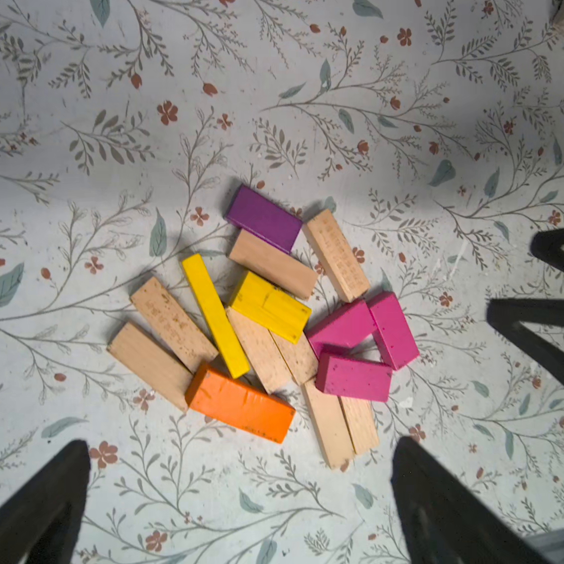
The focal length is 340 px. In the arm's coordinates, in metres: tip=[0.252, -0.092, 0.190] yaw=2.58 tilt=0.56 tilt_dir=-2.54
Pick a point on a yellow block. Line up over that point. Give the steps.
Yellow block: pixel (260, 299)
Going straight down, the gripper lands at: (186, 343)
Offset right in the image ≈ 0.054 m
Offset up in the image ≈ 0.031 m
Image right, in the arm's axes = (cos(yaw), sin(yaw)) = (cos(2.58), sin(2.58)) = (-0.846, 0.533)
Image up, in the arm's axes = (-sin(yaw), cos(yaw)) = (-0.533, -0.846)
Move = offset right · image right + offset up · image up = 0.054 · (-0.846, 0.533) + 0.031 · (-0.533, -0.846) = (-0.062, 0.003) m
Goal = tip + move = (0.252, -0.092) + (-0.062, 0.003) = (0.190, -0.089) m
Distance to move = √((-0.062)² + 0.003²) = 0.062 m
Already lined up (within 0.02 m)? 0.062 ≥ 0.02, so no
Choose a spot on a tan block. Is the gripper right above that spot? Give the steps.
Tan block: pixel (170, 322)
Going straight down, the gripper lands at: (186, 343)
Offset right in the image ≈ -0.012 m
Offset up in the image ≈ 0.015 m
Image right, in the arm's axes = (cos(yaw), sin(yaw)) = (cos(2.58), sin(2.58)) = (-0.846, 0.533)
Image up, in the arm's axes = (-sin(yaw), cos(yaw)) = (-0.533, -0.846)
Move = offset right · image right + offset up · image up = -0.012 · (-0.846, 0.533) + 0.015 · (-0.533, -0.846) = (0.002, -0.019) m
Goal = tip + move = (0.252, -0.092) + (0.002, -0.019) = (0.254, -0.111) m
Distance to move = √(0.002² + (-0.019)²) = 0.019 m
Lined up (within 0.02 m)? 0.019 < 0.02, so yes
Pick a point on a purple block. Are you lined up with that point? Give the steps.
Purple block: pixel (254, 214)
Going straight down, the gripper lands at: (186, 343)
Offset right in the image ≈ 0.052 m
Offset up in the image ≈ 0.093 m
Image right, in the arm's axes = (cos(yaw), sin(yaw)) = (cos(2.58), sin(2.58)) = (-0.846, 0.533)
Image up, in the arm's axes = (-sin(yaw), cos(yaw)) = (-0.533, -0.846)
Move = offset right · image right + offset up · image up = 0.052 · (-0.846, 0.533) + 0.093 · (-0.533, -0.846) = (-0.094, -0.051) m
Goal = tip + move = (0.252, -0.092) + (-0.094, -0.051) = (0.158, -0.143) m
Distance to move = √((-0.094)² + (-0.051)²) = 0.107 m
Lined up (within 0.02 m)? 0.107 ≥ 0.02, so no
